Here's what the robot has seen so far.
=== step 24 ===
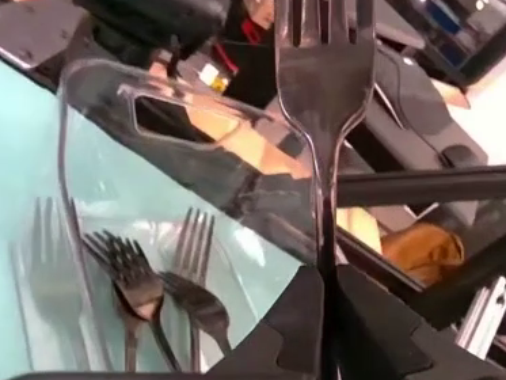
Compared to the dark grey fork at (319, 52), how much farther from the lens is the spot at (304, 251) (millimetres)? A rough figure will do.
It's 282 mm deeper.
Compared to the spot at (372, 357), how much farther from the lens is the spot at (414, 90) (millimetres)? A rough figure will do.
I'd say 762 mm.
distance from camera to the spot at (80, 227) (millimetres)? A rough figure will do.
The camera is 269 mm from the spot at (80, 227).
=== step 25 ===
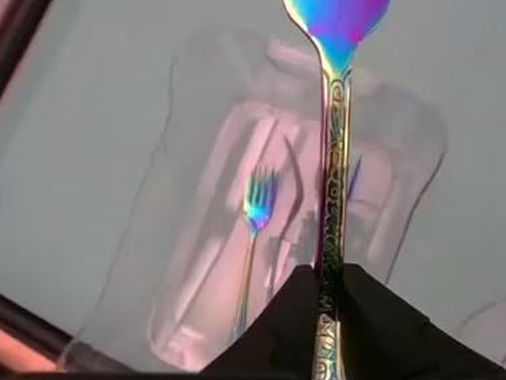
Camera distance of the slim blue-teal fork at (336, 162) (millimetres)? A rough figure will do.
Roughly 97 mm from the viewpoint.
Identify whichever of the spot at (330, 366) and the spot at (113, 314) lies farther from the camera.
The spot at (113, 314) sits farther back.
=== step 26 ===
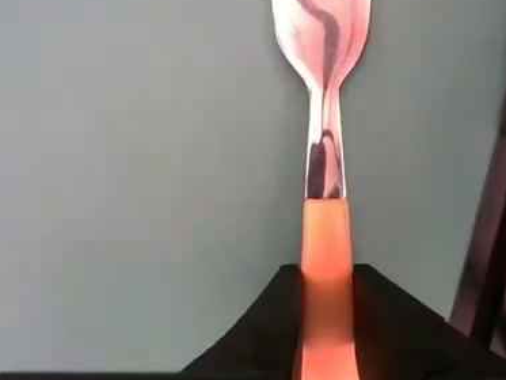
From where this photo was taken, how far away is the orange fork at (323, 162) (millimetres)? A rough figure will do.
I'd say 107 mm.
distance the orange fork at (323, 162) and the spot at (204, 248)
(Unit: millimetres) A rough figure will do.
About 38 mm, straight-line.
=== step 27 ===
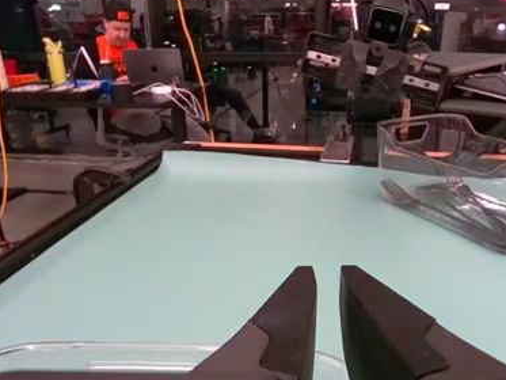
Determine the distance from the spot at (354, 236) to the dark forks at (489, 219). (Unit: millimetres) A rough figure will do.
180 mm
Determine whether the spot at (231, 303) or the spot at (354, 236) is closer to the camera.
That's the spot at (231, 303).
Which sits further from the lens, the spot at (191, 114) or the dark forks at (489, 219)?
The spot at (191, 114) is the farther one.
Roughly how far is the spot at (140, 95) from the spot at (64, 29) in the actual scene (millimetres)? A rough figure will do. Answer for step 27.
Roughly 1868 mm in a straight line.
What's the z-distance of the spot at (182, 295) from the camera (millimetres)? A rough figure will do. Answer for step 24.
Approximately 274 mm.
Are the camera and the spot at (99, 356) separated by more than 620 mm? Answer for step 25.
No.
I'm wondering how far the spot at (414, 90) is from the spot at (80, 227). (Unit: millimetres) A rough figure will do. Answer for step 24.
It comes to 729 mm.
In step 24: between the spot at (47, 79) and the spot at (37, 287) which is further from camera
My answer is the spot at (47, 79).
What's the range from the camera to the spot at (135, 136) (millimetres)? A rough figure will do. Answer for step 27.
3086 mm, roughly.
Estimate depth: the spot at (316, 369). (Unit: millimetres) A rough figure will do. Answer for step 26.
Estimated at 98 mm.
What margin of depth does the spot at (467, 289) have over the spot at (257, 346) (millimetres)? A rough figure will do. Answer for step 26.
50 mm farther.
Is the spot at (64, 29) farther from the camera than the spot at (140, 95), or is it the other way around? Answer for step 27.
That would be the spot at (64, 29).
